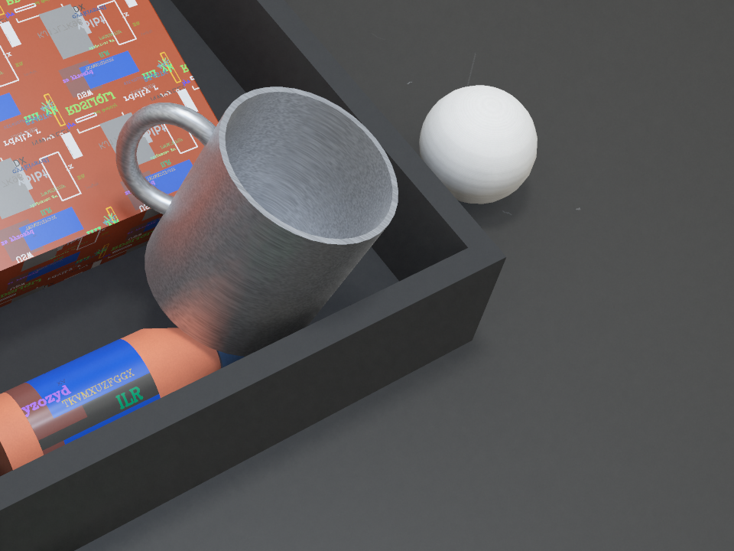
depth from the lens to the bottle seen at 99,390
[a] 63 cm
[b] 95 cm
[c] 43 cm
[a] 63 cm
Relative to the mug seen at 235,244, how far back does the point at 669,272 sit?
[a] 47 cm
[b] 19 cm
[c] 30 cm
[b] 19 cm
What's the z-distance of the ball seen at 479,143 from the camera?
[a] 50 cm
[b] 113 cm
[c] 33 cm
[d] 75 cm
[d] 75 cm
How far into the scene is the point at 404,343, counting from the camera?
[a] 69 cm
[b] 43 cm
[a] 69 cm
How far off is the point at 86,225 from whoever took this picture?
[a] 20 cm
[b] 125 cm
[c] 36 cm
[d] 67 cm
[d] 67 cm
